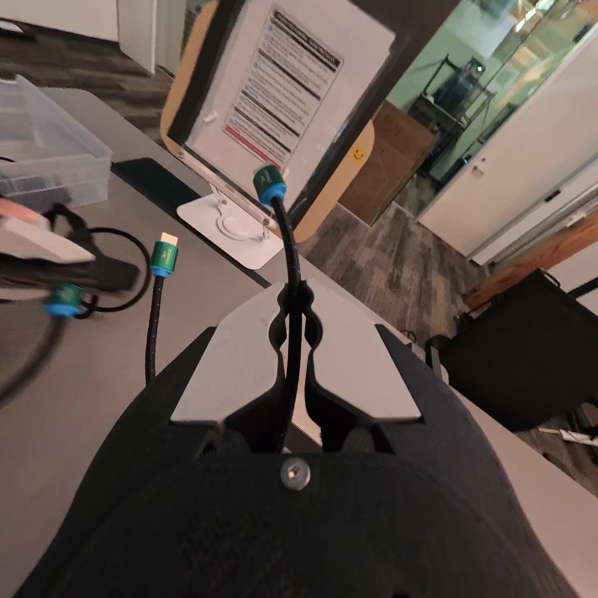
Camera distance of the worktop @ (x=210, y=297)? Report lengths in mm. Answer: 468
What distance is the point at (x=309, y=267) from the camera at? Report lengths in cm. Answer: 66.3
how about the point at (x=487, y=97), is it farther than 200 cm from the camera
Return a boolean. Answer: True
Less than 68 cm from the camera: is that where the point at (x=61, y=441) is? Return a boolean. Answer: True
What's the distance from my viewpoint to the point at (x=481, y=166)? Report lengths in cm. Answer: 310.9
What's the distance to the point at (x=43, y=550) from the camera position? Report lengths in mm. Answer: 229
